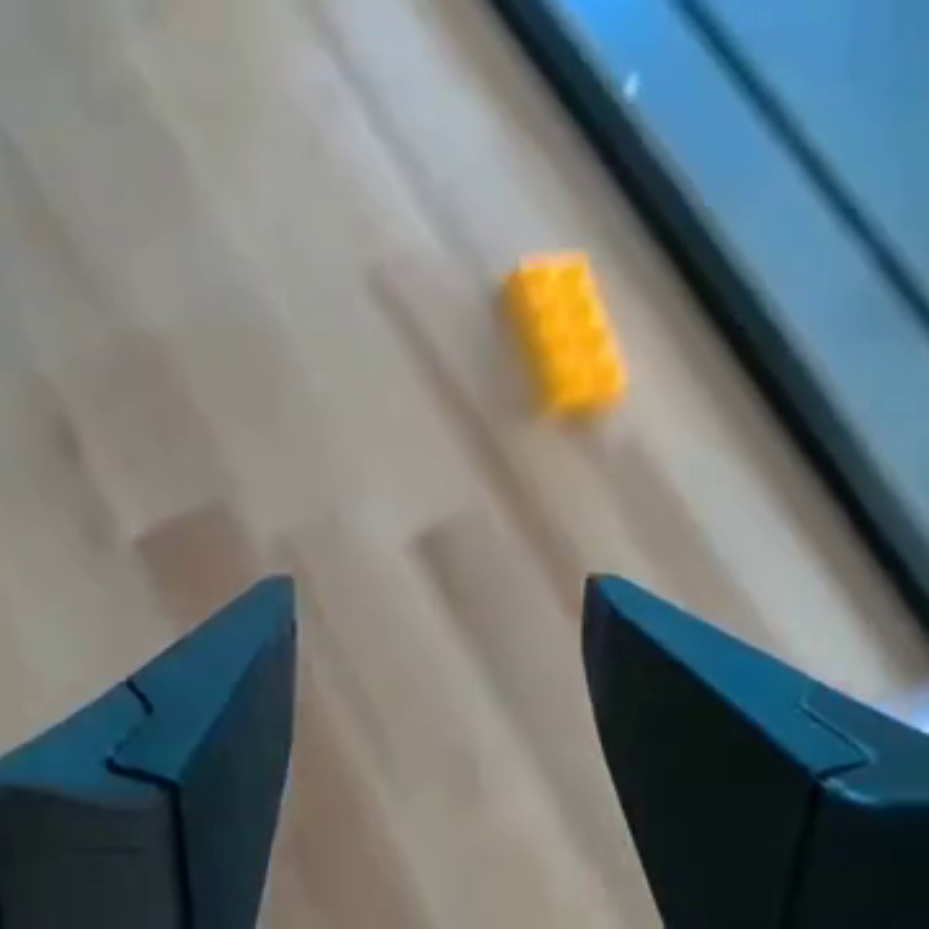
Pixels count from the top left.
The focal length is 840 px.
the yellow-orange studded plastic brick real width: 3.7 cm
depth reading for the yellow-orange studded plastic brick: 34.7 cm
